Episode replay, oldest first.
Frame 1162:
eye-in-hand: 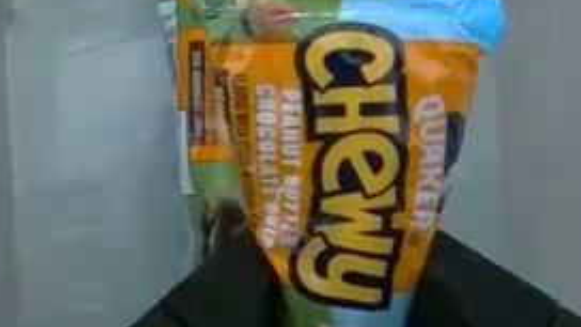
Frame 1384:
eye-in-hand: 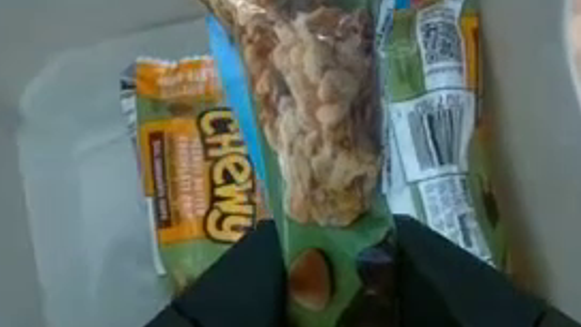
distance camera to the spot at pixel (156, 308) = 18.1 cm
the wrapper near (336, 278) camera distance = 9.0 cm
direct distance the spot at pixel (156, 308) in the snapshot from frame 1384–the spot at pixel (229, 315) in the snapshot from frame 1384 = 11.3 cm
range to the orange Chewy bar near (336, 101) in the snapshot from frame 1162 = 8.1 cm
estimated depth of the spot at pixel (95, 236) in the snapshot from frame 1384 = 18.2 cm
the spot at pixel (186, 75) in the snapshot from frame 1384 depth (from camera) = 17.3 cm
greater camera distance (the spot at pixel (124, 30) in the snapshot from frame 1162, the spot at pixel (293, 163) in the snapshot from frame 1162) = The spot at pixel (124, 30) in the snapshot from frame 1162
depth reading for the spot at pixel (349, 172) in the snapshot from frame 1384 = 9.2 cm
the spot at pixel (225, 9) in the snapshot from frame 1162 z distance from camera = 8.3 cm
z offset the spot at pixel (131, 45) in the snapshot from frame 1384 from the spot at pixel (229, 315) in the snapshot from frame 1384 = 11.2 cm
